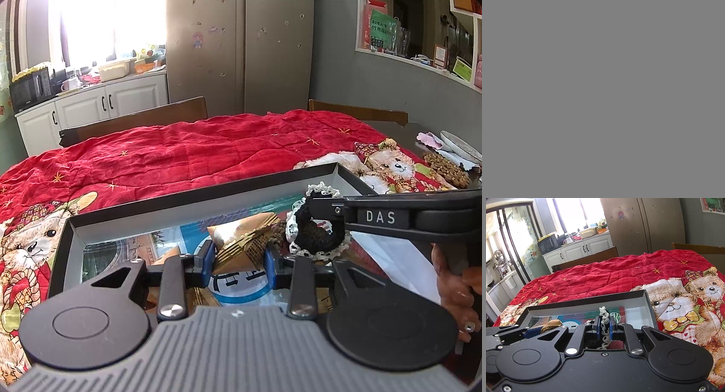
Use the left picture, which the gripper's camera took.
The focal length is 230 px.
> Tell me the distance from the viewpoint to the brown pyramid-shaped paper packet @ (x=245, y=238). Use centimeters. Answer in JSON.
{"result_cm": 13.6}
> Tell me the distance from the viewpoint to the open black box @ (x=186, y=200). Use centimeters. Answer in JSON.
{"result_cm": 21.7}
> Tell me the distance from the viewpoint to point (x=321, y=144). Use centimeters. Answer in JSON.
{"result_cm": 39.3}
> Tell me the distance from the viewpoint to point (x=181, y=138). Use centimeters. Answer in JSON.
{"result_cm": 40.8}
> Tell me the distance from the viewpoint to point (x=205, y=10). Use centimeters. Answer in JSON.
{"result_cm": 91.5}
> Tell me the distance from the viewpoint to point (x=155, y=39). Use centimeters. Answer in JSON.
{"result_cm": 146.4}
